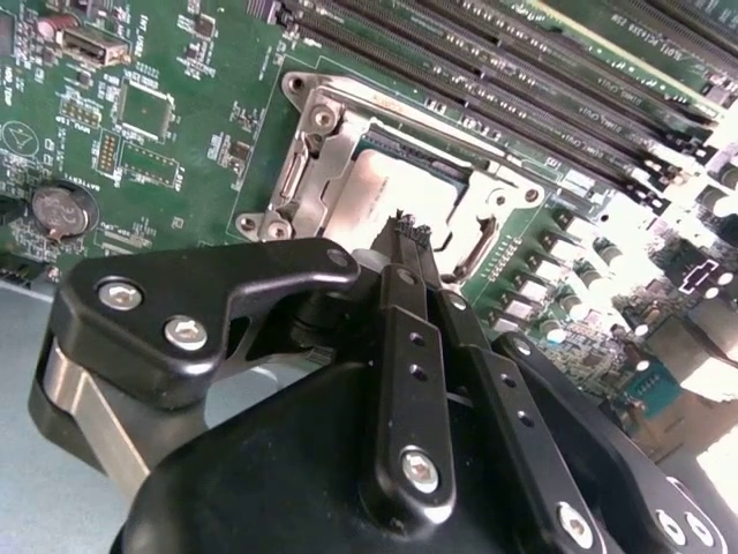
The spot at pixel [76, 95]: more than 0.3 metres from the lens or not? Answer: No
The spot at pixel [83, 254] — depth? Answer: About 18.7 centimetres
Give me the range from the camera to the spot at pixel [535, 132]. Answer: About 15.7 centimetres
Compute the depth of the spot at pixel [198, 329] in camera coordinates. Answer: About 7.3 centimetres
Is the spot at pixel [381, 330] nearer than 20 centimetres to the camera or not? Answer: Yes
